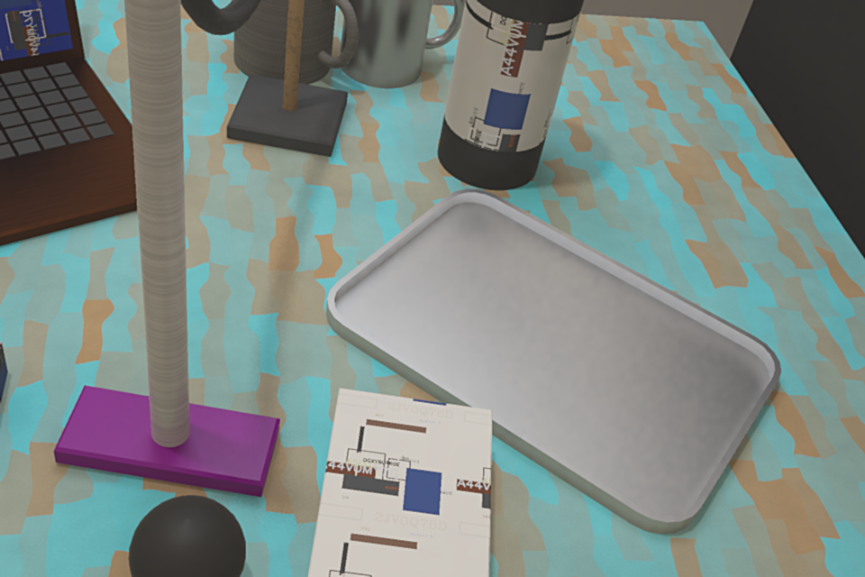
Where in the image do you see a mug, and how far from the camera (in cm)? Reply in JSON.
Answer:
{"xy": [269, 40], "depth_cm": 87.2}

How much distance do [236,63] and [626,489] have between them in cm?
52.8

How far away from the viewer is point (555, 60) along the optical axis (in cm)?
76.6

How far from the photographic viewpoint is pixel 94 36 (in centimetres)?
91.6

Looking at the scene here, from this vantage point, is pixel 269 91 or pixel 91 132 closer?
pixel 91 132

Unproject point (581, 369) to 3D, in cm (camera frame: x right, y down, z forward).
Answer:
(10.4, 5.6, 70.0)

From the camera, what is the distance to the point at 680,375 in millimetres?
711

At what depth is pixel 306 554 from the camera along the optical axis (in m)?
0.567

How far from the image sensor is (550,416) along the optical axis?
0.664 meters

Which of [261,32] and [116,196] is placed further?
[261,32]

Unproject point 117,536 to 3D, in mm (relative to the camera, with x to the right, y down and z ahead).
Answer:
(-174, 138, 557)

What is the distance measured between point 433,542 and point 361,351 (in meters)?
0.180

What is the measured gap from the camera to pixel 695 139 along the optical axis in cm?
94.4

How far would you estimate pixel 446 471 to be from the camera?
574mm

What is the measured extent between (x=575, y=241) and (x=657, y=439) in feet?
0.612

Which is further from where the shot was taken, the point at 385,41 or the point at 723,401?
the point at 385,41

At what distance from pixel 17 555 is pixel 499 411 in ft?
0.983

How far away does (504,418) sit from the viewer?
65.7 centimetres
